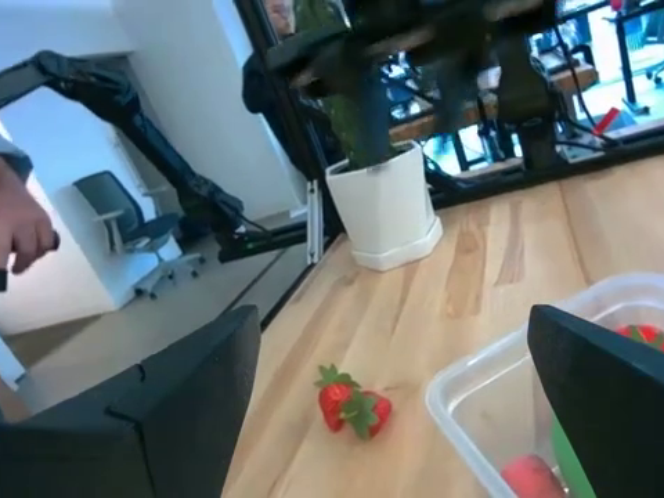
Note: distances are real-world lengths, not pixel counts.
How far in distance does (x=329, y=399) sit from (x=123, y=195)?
3810 mm

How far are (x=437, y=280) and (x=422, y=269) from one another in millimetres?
47

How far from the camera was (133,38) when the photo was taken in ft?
13.20

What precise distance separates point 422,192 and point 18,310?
171.85 inches

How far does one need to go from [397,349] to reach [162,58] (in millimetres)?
4283

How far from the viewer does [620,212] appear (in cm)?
49.0

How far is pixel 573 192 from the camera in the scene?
23.31 inches

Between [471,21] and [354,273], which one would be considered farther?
[354,273]

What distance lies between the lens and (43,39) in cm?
363.8

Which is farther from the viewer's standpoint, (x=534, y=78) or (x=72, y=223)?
(x=72, y=223)

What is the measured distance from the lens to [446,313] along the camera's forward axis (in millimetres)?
447

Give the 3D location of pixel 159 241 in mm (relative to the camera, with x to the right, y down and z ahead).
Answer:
(-1394, -62, 3776)

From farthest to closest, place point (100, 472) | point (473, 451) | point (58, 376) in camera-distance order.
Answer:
point (58, 376), point (473, 451), point (100, 472)

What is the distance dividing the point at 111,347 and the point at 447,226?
297.1cm

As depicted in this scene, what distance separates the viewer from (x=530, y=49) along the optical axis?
0.57 metres

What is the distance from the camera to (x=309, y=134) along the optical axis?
76.0 cm

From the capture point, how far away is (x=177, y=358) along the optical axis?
76mm

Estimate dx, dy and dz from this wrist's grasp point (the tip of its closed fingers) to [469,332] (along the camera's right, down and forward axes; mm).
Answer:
(107, 58, 294)

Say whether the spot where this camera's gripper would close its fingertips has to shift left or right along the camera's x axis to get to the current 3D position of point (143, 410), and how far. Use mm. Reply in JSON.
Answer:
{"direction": "left", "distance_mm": 43}

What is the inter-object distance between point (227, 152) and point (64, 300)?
183.8cm

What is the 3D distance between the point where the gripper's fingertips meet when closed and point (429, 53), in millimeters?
224

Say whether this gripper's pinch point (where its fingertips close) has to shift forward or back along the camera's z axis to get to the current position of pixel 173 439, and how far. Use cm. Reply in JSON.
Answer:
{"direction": "back", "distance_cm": 4.2}

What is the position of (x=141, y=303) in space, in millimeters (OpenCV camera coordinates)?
(-1523, 440, 3739)

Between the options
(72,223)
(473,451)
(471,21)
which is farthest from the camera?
(72,223)

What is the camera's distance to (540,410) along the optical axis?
291 millimetres

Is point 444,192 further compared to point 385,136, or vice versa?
point 444,192

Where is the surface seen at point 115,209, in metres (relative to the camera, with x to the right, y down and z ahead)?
(-1.739, -0.319, 3.760)
